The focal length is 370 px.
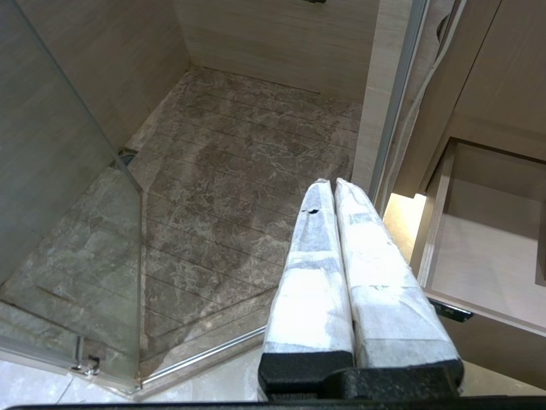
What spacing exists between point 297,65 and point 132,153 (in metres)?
0.607

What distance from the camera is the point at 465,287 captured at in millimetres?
702

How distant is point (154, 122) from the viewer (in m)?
1.265

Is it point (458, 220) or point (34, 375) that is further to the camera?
point (34, 375)

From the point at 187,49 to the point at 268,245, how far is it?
820 mm

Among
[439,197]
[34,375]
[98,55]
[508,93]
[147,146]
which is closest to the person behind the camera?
[508,93]

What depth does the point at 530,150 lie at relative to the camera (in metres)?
0.634

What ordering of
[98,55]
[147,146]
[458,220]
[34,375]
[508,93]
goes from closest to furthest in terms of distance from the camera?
[508,93]
[458,220]
[34,375]
[98,55]
[147,146]

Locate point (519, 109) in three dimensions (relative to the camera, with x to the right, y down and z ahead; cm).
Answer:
(39.9, -15.5, 57.3)

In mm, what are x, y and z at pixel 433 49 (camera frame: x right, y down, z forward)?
(224, -218, 504)

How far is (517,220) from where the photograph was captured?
0.759m

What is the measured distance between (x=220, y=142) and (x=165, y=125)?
20.2 cm

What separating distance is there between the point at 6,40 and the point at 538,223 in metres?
1.036

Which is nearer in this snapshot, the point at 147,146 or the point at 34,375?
the point at 34,375

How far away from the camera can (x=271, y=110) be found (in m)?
1.278

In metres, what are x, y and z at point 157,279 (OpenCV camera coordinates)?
(-0.293, 0.189, 0.965)

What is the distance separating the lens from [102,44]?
1.044 meters

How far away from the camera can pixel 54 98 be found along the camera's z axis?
0.732 metres

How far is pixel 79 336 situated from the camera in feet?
2.084

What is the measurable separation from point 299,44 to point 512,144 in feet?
2.498

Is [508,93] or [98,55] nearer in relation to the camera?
[508,93]

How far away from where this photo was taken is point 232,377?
85.4 centimetres

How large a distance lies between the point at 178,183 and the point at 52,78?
0.455 m
